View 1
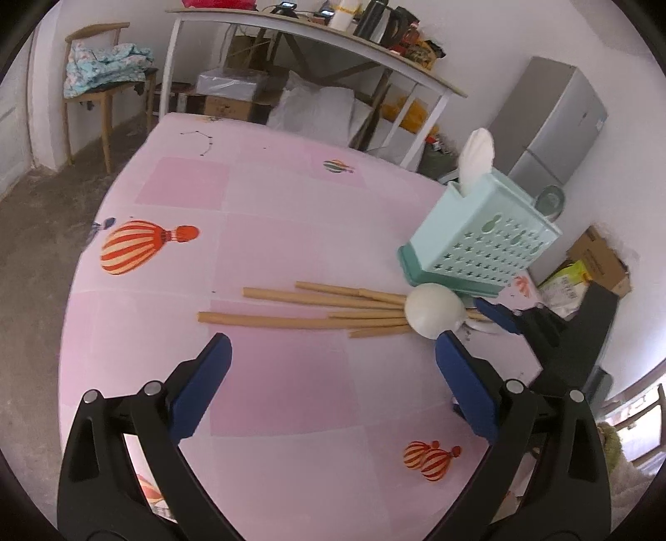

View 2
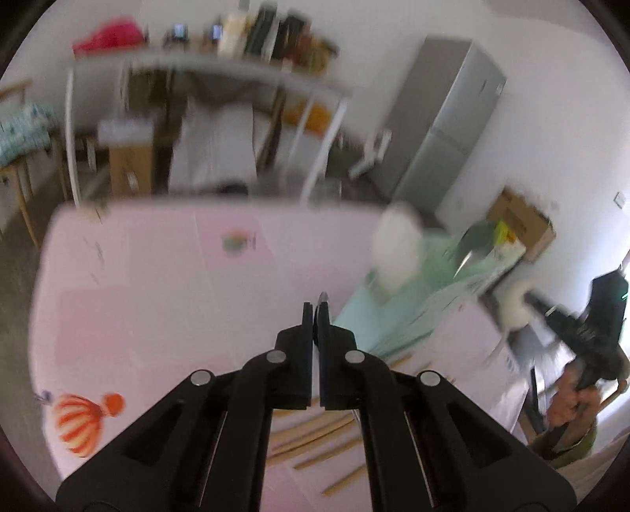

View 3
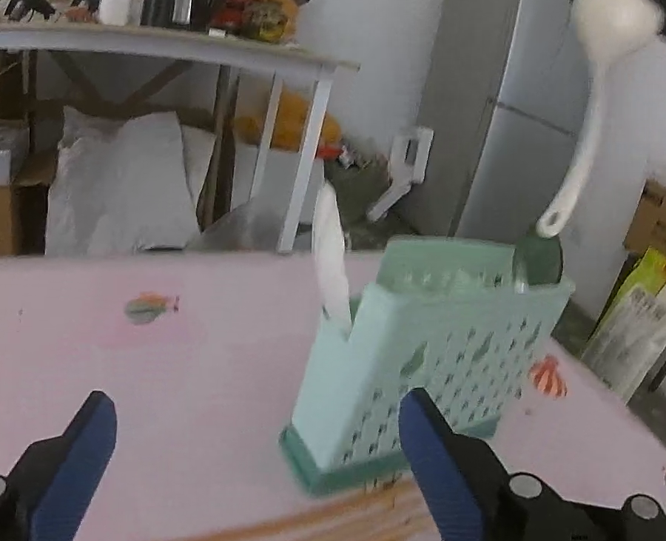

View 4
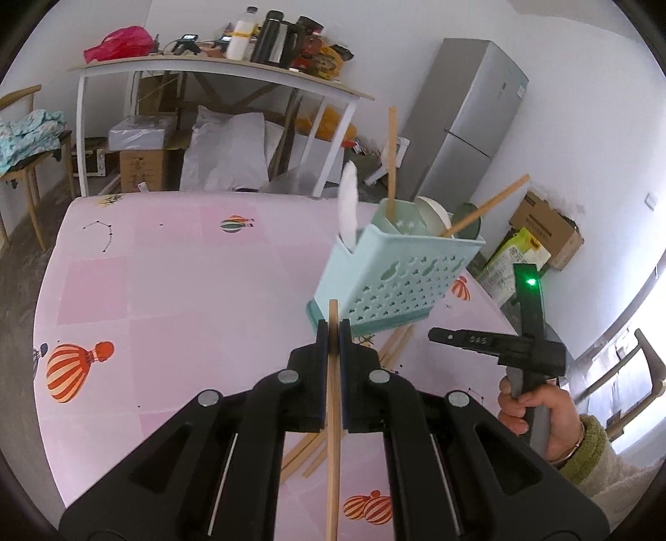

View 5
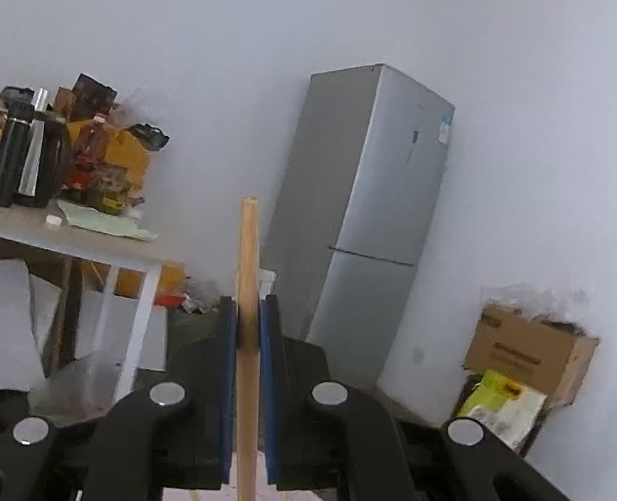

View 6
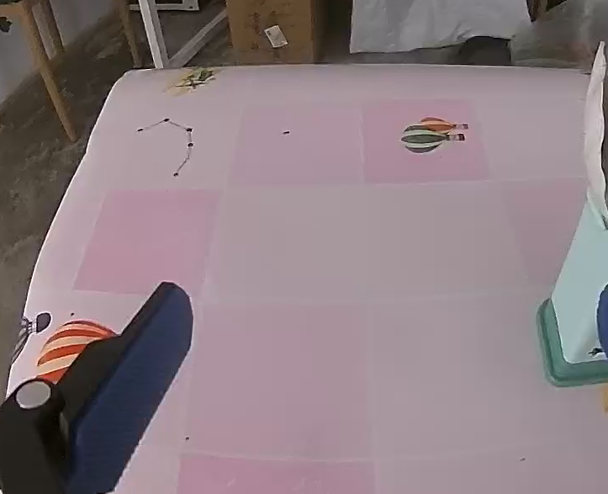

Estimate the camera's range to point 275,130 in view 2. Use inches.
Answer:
Roughly 54.3 inches.
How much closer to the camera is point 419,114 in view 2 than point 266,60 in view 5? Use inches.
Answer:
24.9 inches.
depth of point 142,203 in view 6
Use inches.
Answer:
Roughly 14.6 inches.
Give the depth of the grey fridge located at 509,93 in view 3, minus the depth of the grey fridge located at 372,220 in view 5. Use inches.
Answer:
-12.0 inches.
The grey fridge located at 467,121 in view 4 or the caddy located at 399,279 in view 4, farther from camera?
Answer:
The grey fridge.
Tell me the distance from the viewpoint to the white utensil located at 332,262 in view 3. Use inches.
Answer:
Roughly 8.2 inches.
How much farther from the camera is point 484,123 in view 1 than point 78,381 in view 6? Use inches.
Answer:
65.3 inches.
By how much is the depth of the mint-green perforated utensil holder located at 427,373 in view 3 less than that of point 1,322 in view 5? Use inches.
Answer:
35.5 inches.
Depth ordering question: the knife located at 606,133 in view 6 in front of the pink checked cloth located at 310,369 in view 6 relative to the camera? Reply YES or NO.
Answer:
YES.
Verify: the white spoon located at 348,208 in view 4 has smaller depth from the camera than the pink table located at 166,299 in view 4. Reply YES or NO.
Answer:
YES.
